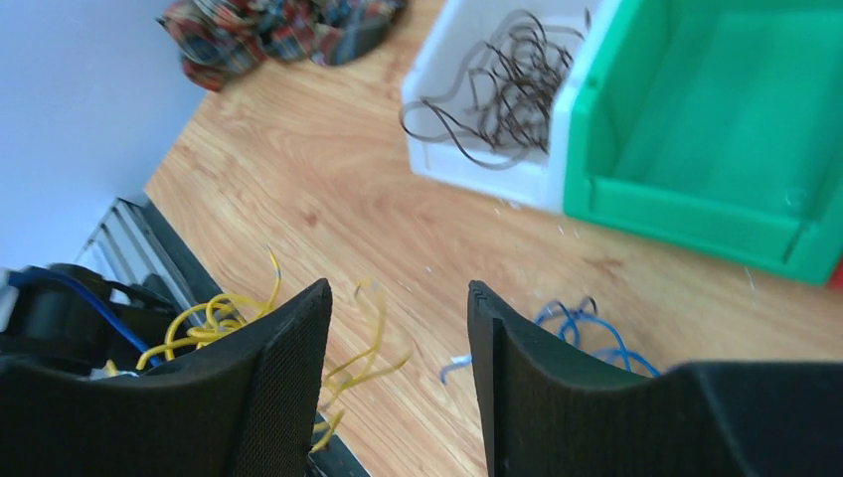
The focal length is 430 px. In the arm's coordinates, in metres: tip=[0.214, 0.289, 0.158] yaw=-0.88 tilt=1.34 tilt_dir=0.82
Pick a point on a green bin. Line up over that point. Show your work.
Green bin: at (685, 224)
Going straight down, the gripper lands at: (523, 356)
Gap right in the picture ≈ 0.099 m
Gap up in the picture ≈ 0.051 m
Picture right, in the arm's axes = (cos(yaw), sin(yaw)) = (cos(-0.88), sin(-0.88)) = (0.637, -0.771)
Picture up, in the arm's axes = (-sin(yaw), cos(yaw)) = (0.771, 0.637)
Move = gap right × picture right + gap up × picture up = 0.099 × (0.637, -0.771) + 0.051 × (0.771, 0.637) = (0.102, -0.044) m
New position = tip + move = (0.214, 0.289) + (0.102, -0.044) = (0.316, 0.245) m
Distance to move = √(0.102² + (-0.044)²) = 0.111 m
Lined up before moving (within 0.02 m)? 0.111 ≥ 0.02, so no
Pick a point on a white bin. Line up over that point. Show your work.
White bin: at (482, 181)
Going straight down, the gripper lands at: (523, 356)
Gap right in the picture ≈ -0.006 m
Gap up in the picture ≈ 0.109 m
Picture right, in the arm's axes = (cos(yaw), sin(yaw)) = (cos(-0.88), sin(-0.88)) = (0.637, -0.771)
Picture up, in the arm's axes = (-sin(yaw), cos(yaw)) = (0.771, 0.637)
Move = gap right × picture right + gap up × picture up = -0.006 × (0.637, -0.771) + 0.109 × (0.771, 0.637) = (0.080, 0.074) m
New position = tip + move = (0.214, 0.289) + (0.080, 0.074) = (0.294, 0.363) m
Distance to move = √(0.080² + 0.074²) = 0.109 m
Lined up before moving (within 0.02 m)? 0.109 ≥ 0.02, so no
